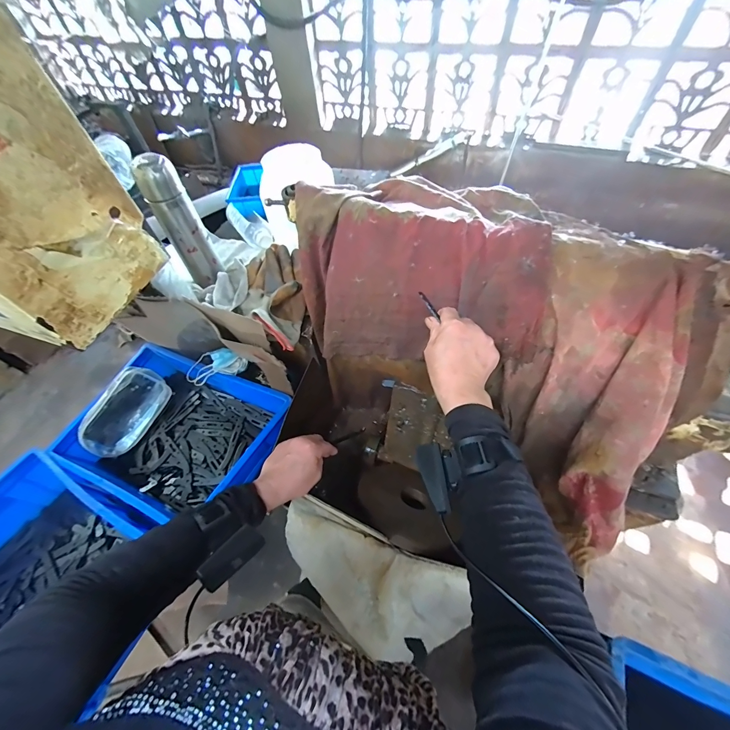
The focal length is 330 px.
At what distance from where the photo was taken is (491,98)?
180.2 cm

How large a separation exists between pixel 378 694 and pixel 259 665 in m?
0.089

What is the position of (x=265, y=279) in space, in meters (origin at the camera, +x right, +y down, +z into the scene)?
(-0.190, -0.163, 0.621)

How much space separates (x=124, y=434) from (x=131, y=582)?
1.723ft

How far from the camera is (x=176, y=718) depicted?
19.8 centimetres

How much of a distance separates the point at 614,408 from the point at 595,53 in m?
2.036

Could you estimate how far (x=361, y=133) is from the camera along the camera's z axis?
7.229ft

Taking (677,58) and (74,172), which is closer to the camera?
(74,172)

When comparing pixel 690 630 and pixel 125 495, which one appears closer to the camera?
pixel 125 495

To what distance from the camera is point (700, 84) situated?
1.475m

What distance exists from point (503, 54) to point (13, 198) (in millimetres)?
2228

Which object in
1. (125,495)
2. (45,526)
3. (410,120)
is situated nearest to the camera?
(125,495)

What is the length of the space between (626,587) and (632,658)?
94.7 centimetres

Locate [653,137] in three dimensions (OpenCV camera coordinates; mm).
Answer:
(1453, -1144, 1649)

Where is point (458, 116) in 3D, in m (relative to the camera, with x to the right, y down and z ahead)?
(0.550, -1.467, 1.934)

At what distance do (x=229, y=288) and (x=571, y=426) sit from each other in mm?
613

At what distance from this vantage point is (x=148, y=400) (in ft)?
2.480

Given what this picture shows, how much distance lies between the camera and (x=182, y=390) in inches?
31.88

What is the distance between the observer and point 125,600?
1.006ft

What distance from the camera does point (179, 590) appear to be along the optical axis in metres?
0.358

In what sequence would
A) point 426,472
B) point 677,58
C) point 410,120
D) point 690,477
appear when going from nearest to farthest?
point 426,472 → point 690,477 → point 677,58 → point 410,120

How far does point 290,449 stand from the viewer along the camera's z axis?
478mm

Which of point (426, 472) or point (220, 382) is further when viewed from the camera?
point (220, 382)
